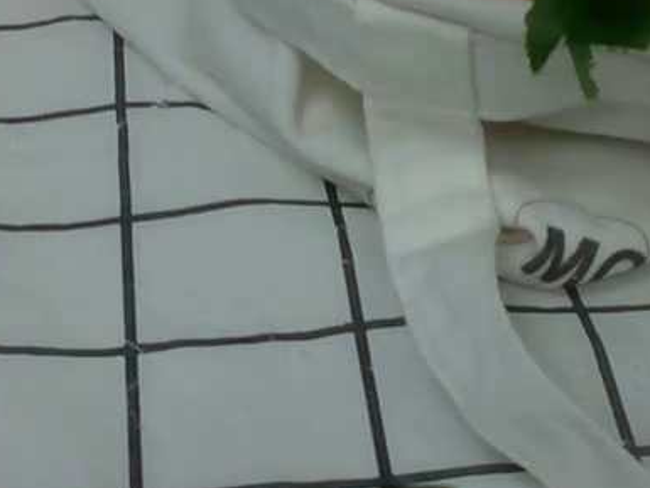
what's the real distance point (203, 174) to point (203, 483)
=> ~8.6 cm
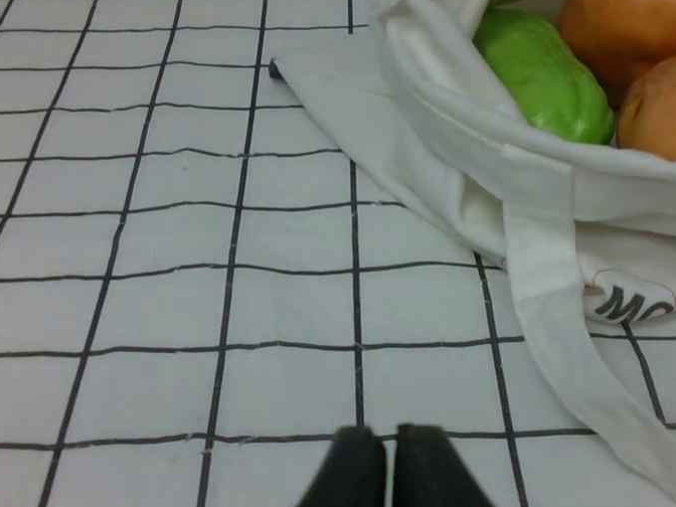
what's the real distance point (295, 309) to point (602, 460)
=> ~11.5 cm
